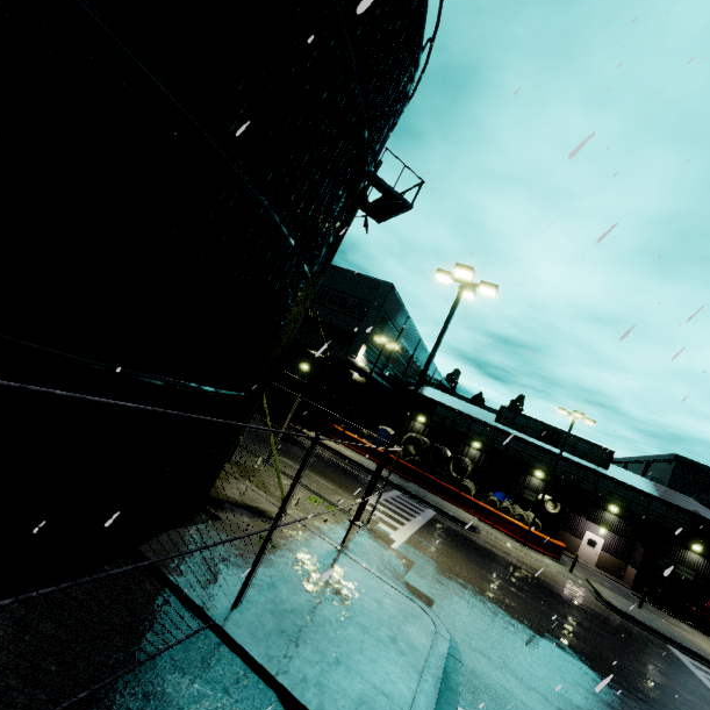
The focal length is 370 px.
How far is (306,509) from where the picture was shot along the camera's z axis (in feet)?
40.4

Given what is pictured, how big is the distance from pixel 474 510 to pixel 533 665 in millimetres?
18955

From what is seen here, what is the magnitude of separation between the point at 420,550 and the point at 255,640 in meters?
10.3

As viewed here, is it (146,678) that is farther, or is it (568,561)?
(568,561)

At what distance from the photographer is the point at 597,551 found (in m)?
33.1

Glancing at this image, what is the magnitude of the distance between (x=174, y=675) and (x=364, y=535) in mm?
8770

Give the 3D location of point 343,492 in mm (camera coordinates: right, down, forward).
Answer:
(-534, 6464, 17418)

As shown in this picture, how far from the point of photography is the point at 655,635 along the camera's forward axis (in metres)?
18.8

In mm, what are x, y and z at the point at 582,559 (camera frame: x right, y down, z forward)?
(20462, 18433, 33317)

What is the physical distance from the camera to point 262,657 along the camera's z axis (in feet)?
17.0

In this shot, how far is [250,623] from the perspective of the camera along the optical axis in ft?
18.8

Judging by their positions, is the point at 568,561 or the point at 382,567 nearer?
the point at 382,567

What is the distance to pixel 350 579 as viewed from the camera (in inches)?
341

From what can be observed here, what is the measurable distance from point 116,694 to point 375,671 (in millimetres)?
3833

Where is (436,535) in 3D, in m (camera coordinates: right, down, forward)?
(3.91, 8.68, 17.81)

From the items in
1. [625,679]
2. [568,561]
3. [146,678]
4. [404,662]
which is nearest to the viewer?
[146,678]

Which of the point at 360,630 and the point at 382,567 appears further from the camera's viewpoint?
the point at 382,567

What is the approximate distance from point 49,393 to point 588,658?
16.1 m

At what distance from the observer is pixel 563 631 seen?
510 inches

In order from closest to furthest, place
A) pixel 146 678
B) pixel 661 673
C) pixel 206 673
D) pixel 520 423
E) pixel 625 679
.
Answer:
pixel 146 678
pixel 206 673
pixel 625 679
pixel 661 673
pixel 520 423

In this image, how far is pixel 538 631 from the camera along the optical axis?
1186 centimetres

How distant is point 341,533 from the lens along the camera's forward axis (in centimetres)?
1166

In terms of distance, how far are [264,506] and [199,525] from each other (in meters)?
2.88
